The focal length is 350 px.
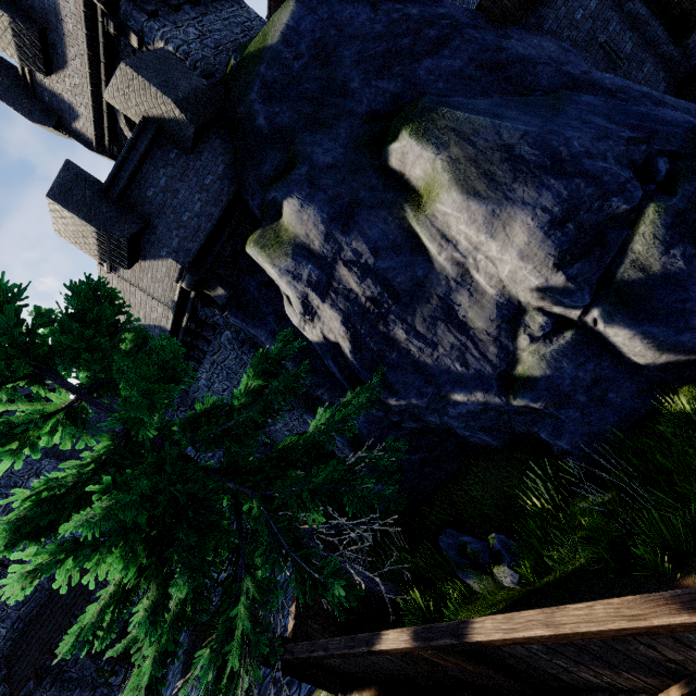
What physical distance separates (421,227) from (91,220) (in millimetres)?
7530

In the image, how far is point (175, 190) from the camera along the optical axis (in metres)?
8.77

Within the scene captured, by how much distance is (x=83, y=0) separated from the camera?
8.99 m

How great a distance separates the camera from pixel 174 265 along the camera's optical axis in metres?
9.29

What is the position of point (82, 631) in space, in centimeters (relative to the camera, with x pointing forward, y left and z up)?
(409, 312, -333)

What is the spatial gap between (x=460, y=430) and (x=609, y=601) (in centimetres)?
514

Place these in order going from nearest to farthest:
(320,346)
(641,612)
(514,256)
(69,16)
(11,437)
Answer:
(641,612)
(11,437)
(514,256)
(320,346)
(69,16)

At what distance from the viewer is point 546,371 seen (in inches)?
237

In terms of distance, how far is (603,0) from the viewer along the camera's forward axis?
917 centimetres

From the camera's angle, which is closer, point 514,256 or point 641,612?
point 641,612

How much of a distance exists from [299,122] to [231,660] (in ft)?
31.5

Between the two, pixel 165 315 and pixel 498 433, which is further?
pixel 165 315

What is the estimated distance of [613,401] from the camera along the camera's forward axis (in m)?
5.88

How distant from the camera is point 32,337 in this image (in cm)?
498

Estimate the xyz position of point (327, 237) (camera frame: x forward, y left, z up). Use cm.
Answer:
(725, 42, 230)

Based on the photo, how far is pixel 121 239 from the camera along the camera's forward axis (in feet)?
27.5

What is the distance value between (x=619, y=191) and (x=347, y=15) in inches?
289

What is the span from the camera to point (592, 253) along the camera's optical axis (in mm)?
5488

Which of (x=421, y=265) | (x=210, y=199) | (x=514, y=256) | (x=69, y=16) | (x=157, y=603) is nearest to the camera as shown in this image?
(x=157, y=603)

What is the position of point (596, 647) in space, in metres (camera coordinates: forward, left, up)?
(2.63, -1.88, -2.27)

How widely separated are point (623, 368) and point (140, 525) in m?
7.50

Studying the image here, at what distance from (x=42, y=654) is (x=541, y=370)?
22656 mm

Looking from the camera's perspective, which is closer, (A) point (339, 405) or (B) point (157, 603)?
(B) point (157, 603)
